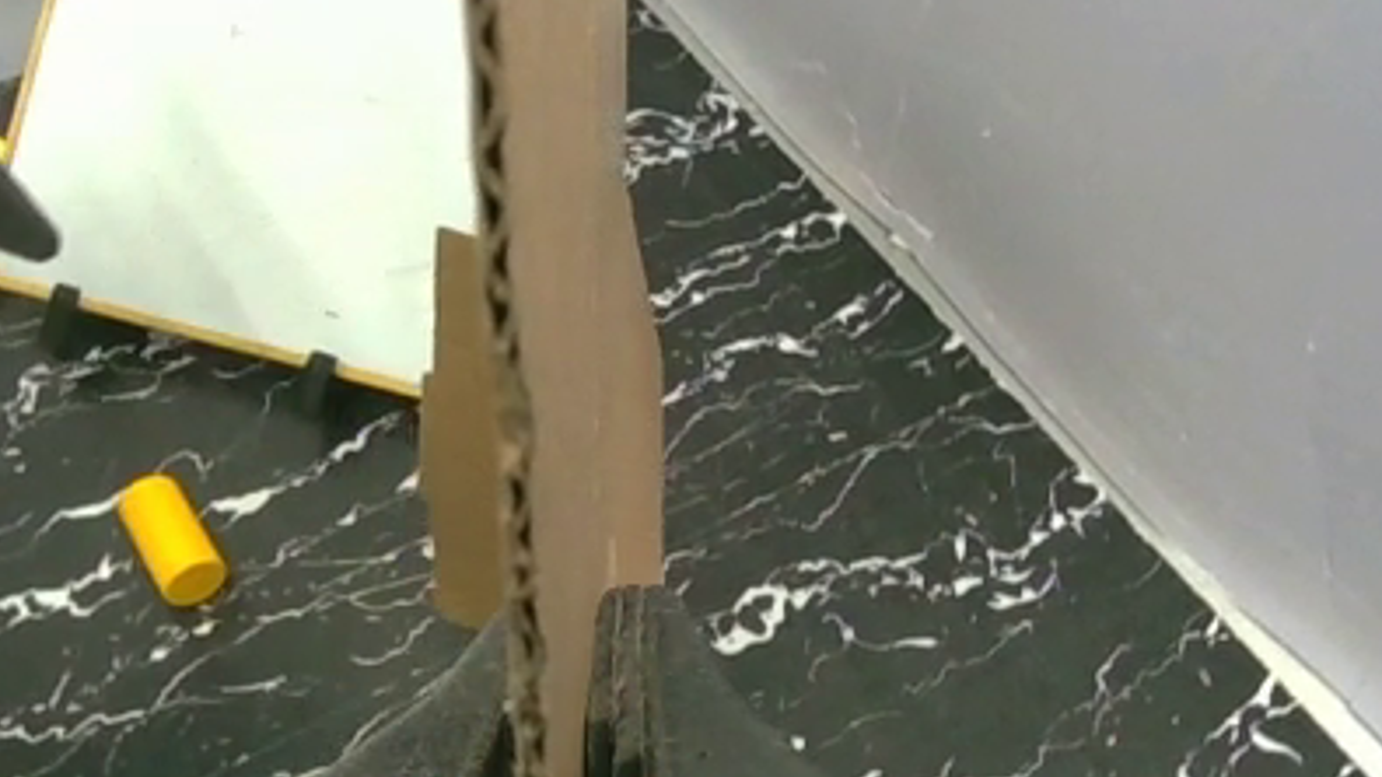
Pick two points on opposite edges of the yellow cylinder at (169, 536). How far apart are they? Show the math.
Actual size ~ 6.6 cm
Edges: (138, 480), (204, 600)
Size in the image = sqrt((204 - 138)**2 + (600 - 480)**2) = 137 px
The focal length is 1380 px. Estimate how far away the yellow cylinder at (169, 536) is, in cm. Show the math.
Depth = focal length * actual size / size in the image = 1380 * 6.6 / 137 = 66.5 cm
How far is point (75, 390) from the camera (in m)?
0.709
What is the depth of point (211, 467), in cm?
67.8
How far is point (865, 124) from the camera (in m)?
0.758
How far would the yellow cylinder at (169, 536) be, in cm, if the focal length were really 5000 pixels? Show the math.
Depth = focal length * actual size / size in the image = 5000 * 6.6 / 137 = 240.9 cm
